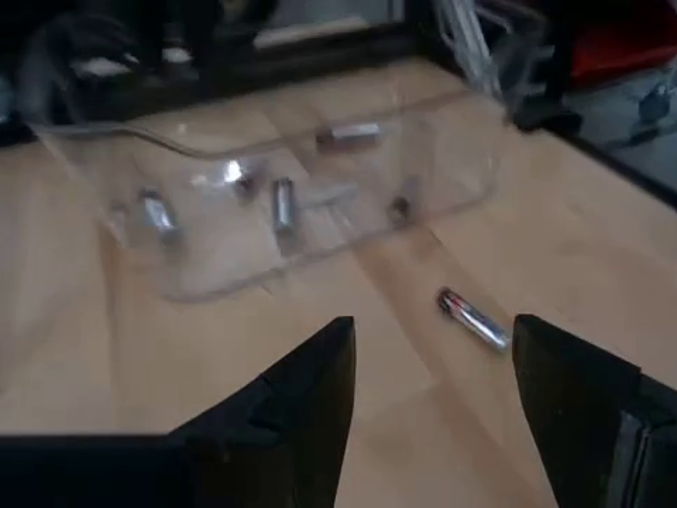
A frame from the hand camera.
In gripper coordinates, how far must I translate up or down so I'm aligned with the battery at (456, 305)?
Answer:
Down 4.5 cm
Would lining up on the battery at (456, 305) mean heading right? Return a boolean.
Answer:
True
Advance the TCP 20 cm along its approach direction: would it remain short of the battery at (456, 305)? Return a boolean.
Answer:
False
